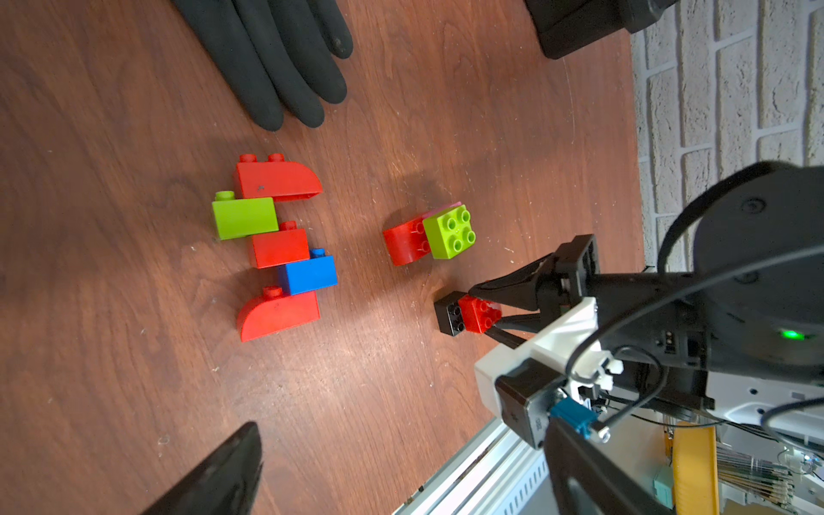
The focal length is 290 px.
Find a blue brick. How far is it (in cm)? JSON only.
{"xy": [309, 274], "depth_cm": 18.8}
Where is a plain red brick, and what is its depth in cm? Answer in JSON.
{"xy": [279, 247], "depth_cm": 17.8}
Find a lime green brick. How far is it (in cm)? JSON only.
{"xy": [245, 217], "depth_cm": 16.7}
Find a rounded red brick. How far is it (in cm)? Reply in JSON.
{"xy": [276, 180], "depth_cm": 17.6}
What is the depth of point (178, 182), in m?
0.174
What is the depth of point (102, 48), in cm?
15.3
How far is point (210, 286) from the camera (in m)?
0.185
